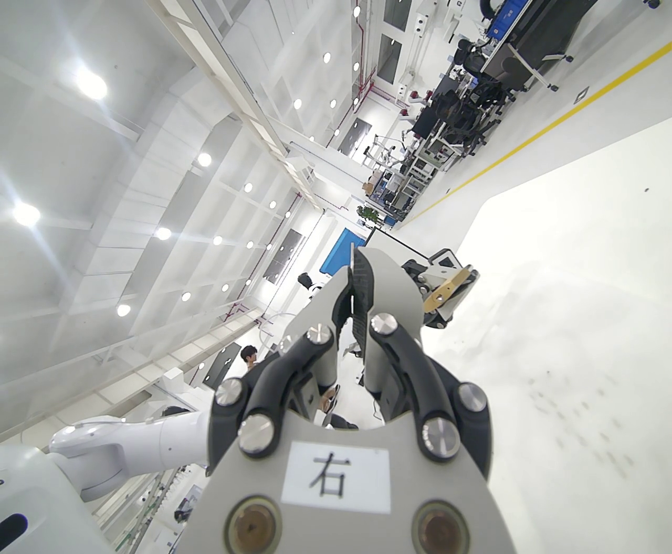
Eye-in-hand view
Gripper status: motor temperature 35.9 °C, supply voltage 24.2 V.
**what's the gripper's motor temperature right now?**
The gripper's motor temperature is 35.9 °C.

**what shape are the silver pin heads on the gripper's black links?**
round, like discs

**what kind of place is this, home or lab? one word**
Lab

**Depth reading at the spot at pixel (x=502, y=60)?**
roughly 2.85 m

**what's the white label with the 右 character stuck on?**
the gripper's grey body

